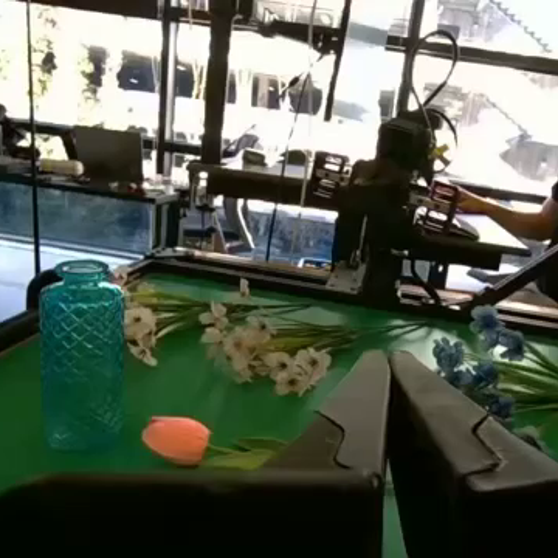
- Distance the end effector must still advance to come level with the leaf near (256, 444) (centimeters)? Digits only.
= 23.4
